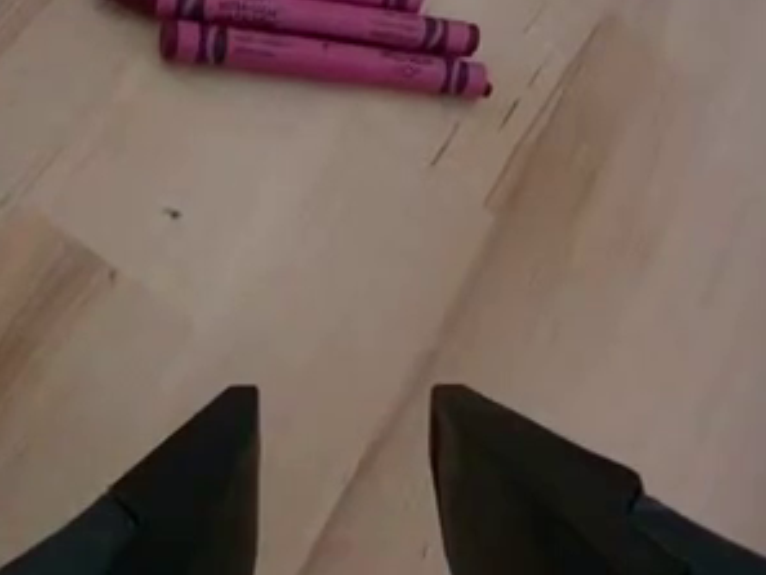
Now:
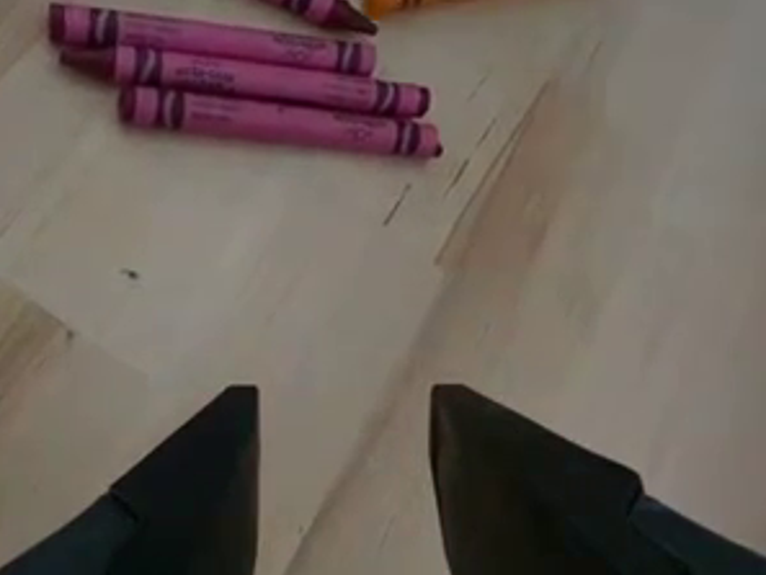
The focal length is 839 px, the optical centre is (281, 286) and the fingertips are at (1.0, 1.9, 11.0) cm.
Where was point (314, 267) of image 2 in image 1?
[359, 209]
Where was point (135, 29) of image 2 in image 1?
out of view
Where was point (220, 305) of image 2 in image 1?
[263, 246]
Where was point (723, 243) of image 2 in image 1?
out of view
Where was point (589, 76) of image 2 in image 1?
[645, 16]
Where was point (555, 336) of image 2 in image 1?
[606, 284]
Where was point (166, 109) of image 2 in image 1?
[208, 44]
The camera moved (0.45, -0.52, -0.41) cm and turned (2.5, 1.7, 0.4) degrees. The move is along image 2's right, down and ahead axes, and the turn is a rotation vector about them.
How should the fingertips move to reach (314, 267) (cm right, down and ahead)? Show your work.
In image 1: (359, 209)
Lens distortion: small
Corrected for the turn = (359, 209) rotated by (-2.5, -1.7, -0.4) degrees = (333, 245)
Shift in y = 245 - 267 = -22 px
Pixels from centre = 245 - 286 = -41 px
Depth = (focal length × move down - pixels from centre × move ahead) / shift = (839 × (-0.52) - (-41) × (-0.41)) / (-22) = (-436.28 - 16.81) / (-22) = -453.09 / (-22) = 20.6 cm
Right of the camera = (x - centre x) × depth / focal length = (314 - 281) × 20.6 / 839 = 0.8 cm
Down from the camera = (y - centre y) × depth / focal length = (267 - 286) × 20.6 / 839 = -0.5 cm
From the fingertips = (right, down, depth) - fingertips = (0.8, -0.5, 20.6) - (1.0, 1.9, 11.0) = (-0.2, -2.4, 9.6) cm
Between the fingers? no
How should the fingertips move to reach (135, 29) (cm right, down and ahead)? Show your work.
In image 1: out of view, so can't triangulate
Estimated depth ≈ 19.1 cm
Right of the camera = (x - centre x) × depth / focal length = (135 - 281) × 19.1 / 839 = -3.3 cm
Down from the camera = (y - centre y) × depth / focal length = (29 - 286) × 19.1 / 839 = -5.9 cm
From the fingertips = (right, down, depth) - fingertips = (-3.3, -5.9, 19.1) - (1.0, 1.9, 11.0) = (-4.3, -7.8, 8.1) cm
Between the fingers? no
